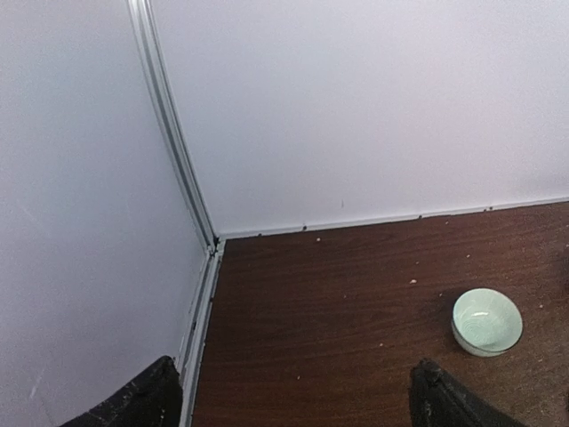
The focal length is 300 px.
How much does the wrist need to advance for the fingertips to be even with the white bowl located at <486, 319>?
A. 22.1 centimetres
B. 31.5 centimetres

A

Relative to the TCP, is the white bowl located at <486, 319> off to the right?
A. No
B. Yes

B

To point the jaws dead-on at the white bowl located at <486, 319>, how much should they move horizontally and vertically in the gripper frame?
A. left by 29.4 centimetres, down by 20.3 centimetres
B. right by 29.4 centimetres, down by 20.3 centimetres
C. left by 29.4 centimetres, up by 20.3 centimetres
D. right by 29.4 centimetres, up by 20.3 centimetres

B

